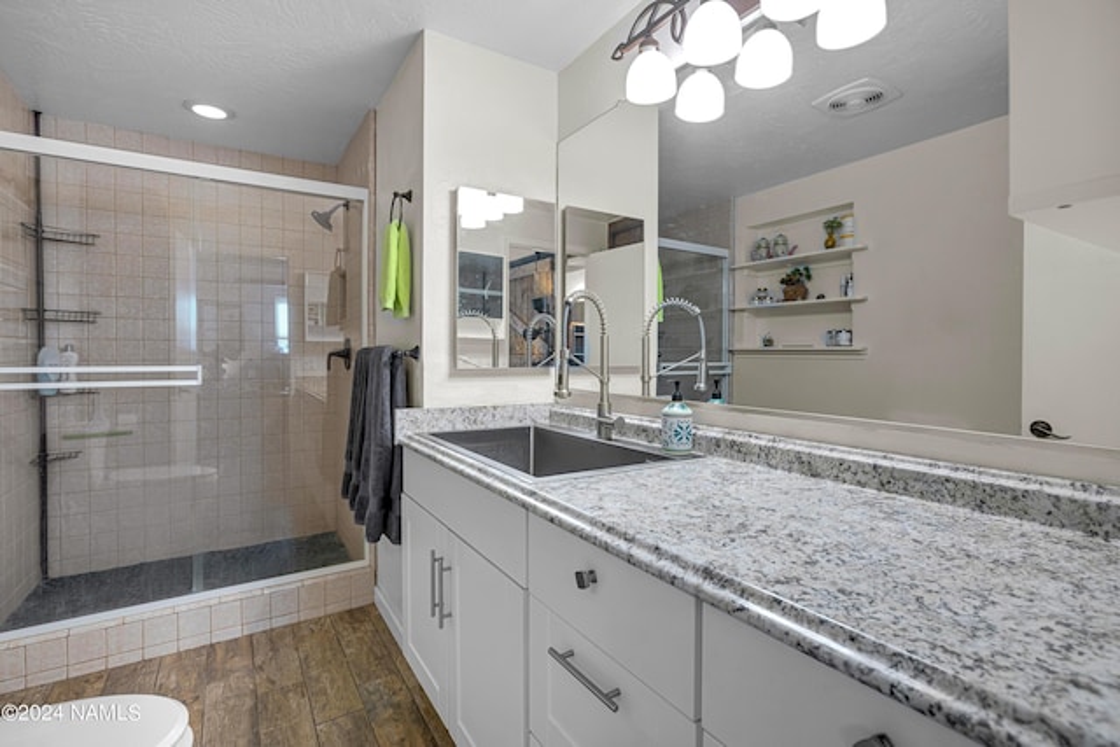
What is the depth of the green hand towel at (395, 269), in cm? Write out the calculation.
Edges: (398, 219), (395, 316)
Real size ≈ 37.1 cm
Size in pixels = √((398 - 395)² + (316 - 219)²) = 97 px
Focal length ≈ 540 px
Distance from the camera = focal length × real size / size in pixels = 540 × 37.1 / 97 = 206.5 cm
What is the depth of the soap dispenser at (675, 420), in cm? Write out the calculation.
Edges: (677, 381), (677, 451)
Real size ≈ 19.3 cm
Size in pixels = 451 - 381 = 70 px
Distance from the camera = focal length × real size / size in pixels = 540 × 19.3 / 70 = 148.9 cm
